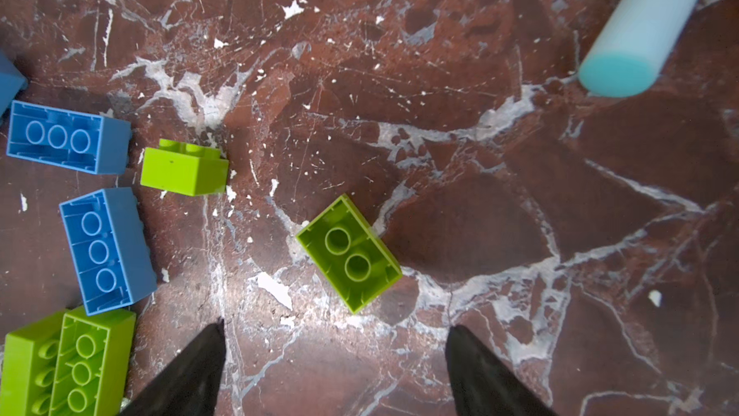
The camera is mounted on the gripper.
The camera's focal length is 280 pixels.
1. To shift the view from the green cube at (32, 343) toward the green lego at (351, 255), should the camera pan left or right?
right
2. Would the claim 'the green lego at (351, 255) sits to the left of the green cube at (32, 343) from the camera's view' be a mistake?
yes
